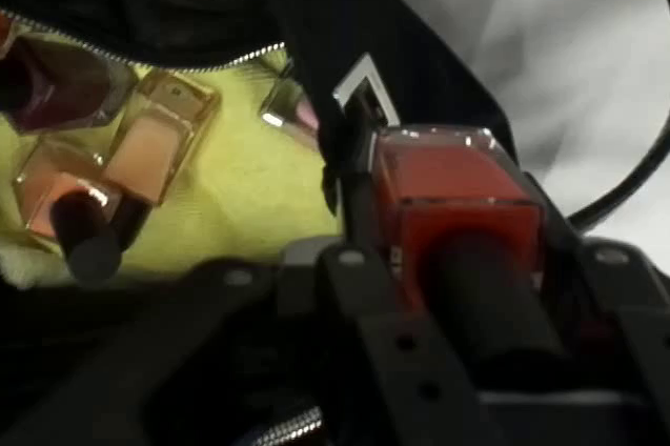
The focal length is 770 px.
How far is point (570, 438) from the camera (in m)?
0.090
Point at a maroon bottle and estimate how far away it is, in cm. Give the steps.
Location: (54, 85)
Endpoints: (11, 122), (25, 38)
Size in the image = √((25 - 11)² + (122 - 38)²) = 85 px
Actual size ≈ 2.9 cm
Distance from the camera = focal length × actual size / size in the image = 770 × 2.9 / 85 = 26.3 cm
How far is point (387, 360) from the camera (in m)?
0.093
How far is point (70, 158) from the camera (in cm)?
28.9
